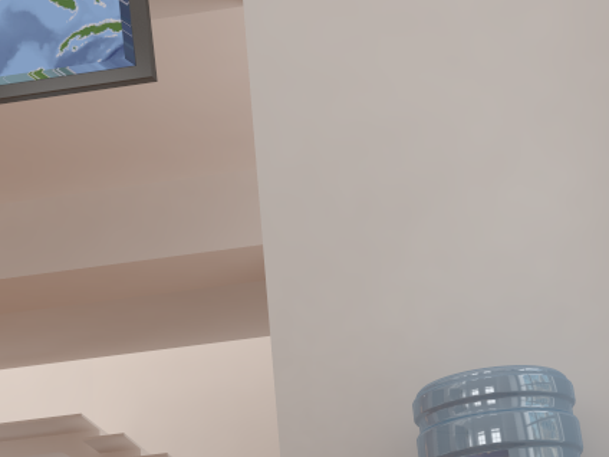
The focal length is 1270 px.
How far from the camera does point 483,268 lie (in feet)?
11.0

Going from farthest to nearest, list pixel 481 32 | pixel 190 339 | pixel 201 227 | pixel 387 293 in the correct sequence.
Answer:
pixel 190 339 → pixel 201 227 → pixel 481 32 → pixel 387 293

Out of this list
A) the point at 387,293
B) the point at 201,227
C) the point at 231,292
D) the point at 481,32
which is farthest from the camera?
the point at 231,292

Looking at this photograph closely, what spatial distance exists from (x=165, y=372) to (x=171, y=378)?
7cm

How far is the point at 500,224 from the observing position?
339cm

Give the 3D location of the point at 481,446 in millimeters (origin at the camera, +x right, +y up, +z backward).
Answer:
(384, -472, -2745)

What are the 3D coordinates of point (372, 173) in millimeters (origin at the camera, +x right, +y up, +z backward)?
(187, 151, -3492)

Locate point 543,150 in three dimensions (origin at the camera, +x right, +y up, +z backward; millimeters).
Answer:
(648, 212, -3449)

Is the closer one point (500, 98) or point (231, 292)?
point (500, 98)

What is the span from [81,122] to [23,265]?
0.95 metres

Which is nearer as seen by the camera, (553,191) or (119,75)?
(553,191)

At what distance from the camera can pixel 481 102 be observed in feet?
11.6

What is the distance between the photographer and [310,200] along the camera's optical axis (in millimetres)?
3487

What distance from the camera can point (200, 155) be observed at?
6.07 m

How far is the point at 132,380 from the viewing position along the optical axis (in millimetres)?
10118

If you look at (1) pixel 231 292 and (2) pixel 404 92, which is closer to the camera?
(2) pixel 404 92

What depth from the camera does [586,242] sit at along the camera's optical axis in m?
3.34

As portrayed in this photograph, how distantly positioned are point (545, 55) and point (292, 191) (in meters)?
0.80

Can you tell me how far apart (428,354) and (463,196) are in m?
0.45

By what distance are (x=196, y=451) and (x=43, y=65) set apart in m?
6.55

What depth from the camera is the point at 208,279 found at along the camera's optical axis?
6.50m

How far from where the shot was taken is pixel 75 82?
3638 mm

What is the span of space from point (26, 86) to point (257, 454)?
6496mm
